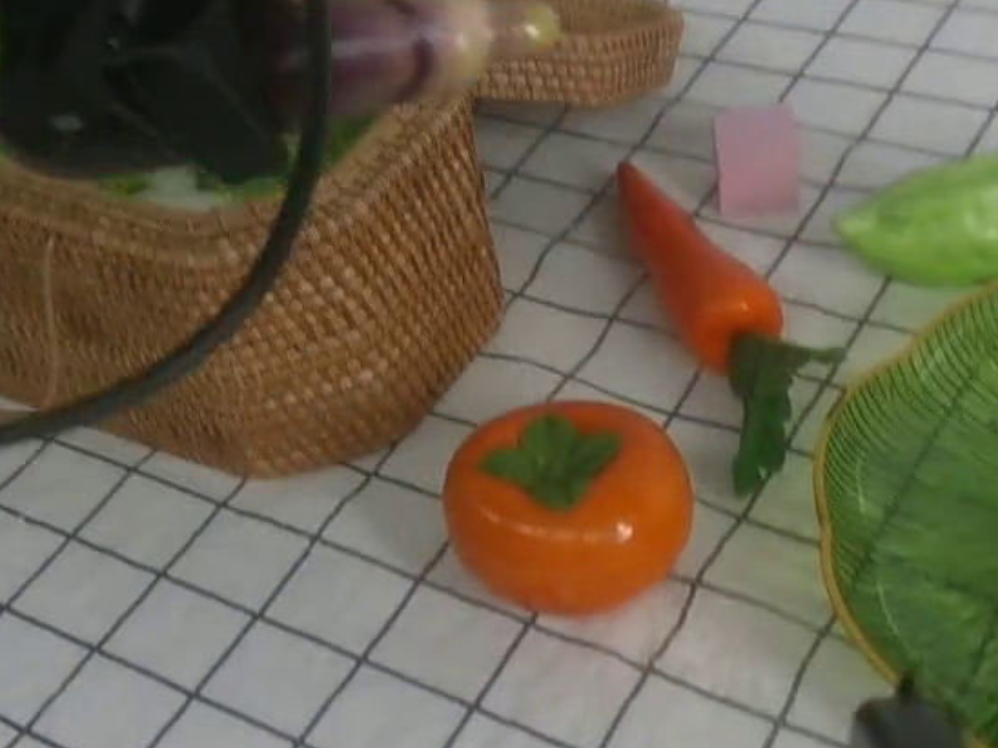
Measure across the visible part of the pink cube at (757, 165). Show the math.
Actual span ≈ 5.3 cm
Endpoints: (757, 106), (757, 224)
Apparent span = 224 − 106 = 118 px
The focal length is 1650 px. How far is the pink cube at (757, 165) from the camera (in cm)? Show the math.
Depth = focal length × actual span / apparent span = 1650 × 5.3 / 118 = 74.1 cm
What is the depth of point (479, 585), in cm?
62.2
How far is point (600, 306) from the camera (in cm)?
72.6
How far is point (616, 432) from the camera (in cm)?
58.9
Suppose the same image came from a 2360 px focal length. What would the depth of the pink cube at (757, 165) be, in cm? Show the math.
Depth = focal length × actual span / apparent span = 2360 × 5.3 / 118 = 106.0 cm
